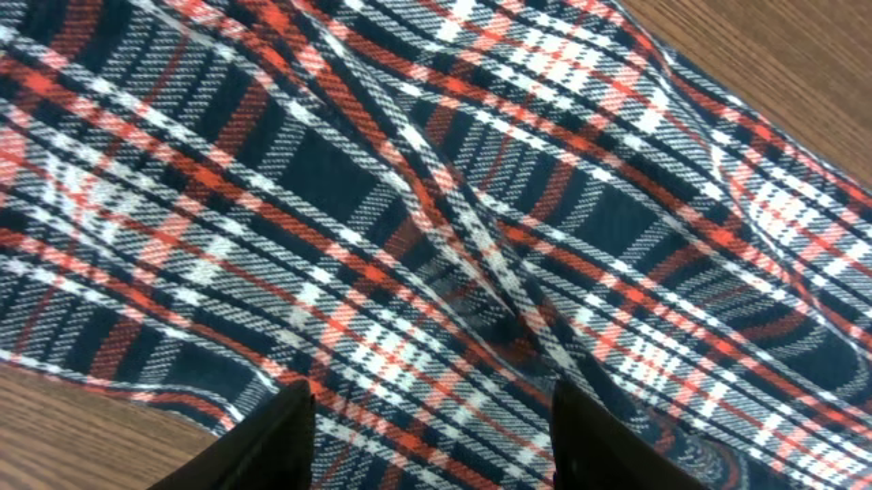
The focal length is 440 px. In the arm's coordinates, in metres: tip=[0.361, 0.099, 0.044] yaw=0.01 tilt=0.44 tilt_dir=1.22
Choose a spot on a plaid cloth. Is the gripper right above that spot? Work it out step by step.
Plaid cloth: pixel (431, 203)
Where the gripper would land: (413, 352)
Gap right in the picture ~ 0.004 m
Gap up in the picture ~ 0.044 m
Picture right, in the arm's axes = (cos(yaw), sin(yaw)) = (cos(0.01), sin(0.01)) = (1.000, 0.010)
Picture up, in the arm's axes = (-sin(yaw), cos(yaw)) = (-0.010, 1.000)
Move = gap right * picture right + gap up * picture up = 0.004 * (1.000, 0.010) + 0.044 * (-0.010, 1.000) = (0.004, 0.044) m
Target = tip + move = (0.361, 0.099) + (0.004, 0.044) = (0.365, 0.143) m
Distance to move = sqrt(0.004**2 + 0.044**2) = 0.044 m
Lined up (within 0.02 m)? 0.044 >= 0.02, so no
